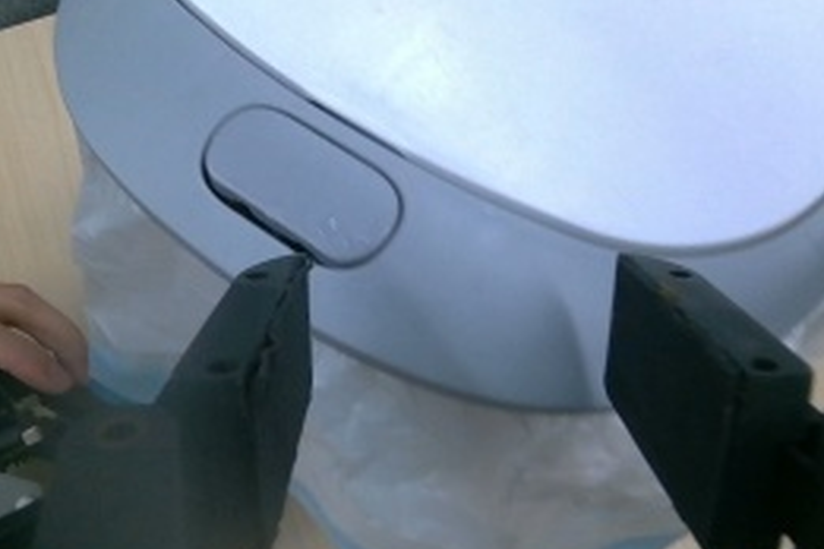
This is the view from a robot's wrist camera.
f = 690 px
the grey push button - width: 0.021 m
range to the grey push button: 0.128 m
